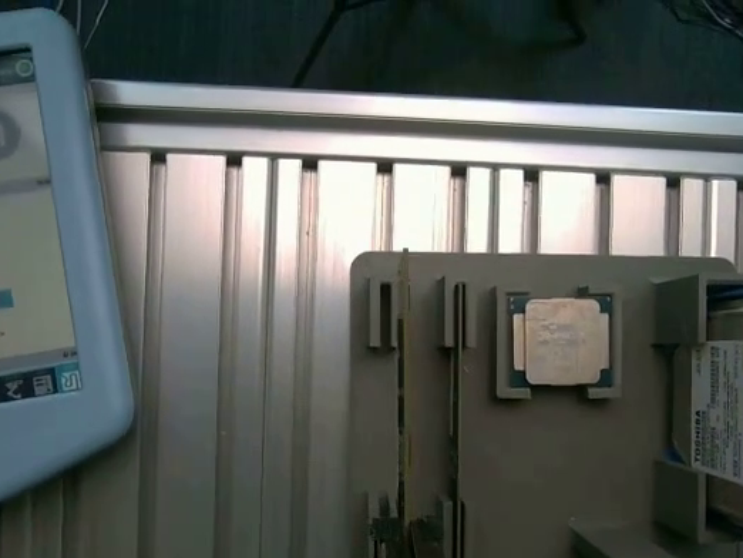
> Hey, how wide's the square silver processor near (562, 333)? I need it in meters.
0.048 meters
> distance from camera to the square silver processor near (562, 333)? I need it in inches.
11.0 inches
